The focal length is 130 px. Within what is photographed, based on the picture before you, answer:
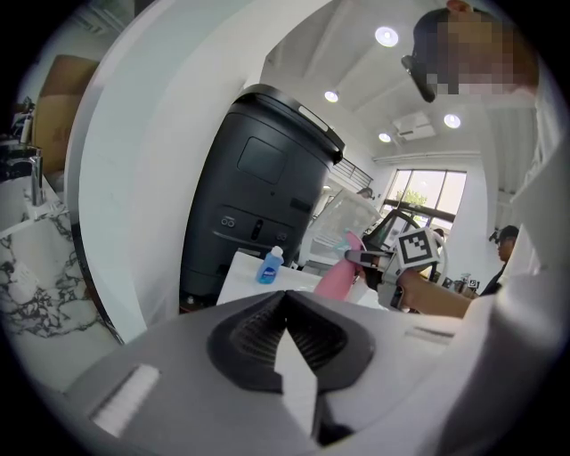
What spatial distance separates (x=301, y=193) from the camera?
0.55m

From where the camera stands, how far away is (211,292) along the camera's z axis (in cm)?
53.1

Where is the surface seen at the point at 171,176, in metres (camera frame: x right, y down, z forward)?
(-0.242, -0.106, 0.217)

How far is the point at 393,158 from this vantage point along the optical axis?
4.48 m

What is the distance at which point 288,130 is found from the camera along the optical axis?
421mm

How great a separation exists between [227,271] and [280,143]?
0.54m

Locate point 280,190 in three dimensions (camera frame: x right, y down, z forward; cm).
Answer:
(-2.9, -14.2, 49.6)

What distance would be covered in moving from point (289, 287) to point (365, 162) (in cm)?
691.5

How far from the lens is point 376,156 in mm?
5209

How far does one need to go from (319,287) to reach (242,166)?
0.44m

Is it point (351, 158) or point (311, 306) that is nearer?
point (311, 306)

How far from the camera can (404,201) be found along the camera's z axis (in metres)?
4.40

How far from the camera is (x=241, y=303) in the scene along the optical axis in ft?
0.27

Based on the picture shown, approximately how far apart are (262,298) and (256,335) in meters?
0.03

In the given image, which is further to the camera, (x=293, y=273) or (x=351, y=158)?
(x=351, y=158)

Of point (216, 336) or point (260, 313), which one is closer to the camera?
point (216, 336)

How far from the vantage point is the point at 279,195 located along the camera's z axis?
0.50 m

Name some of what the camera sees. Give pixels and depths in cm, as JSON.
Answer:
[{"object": "bottle", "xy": [337, 278], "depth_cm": 30.3}]
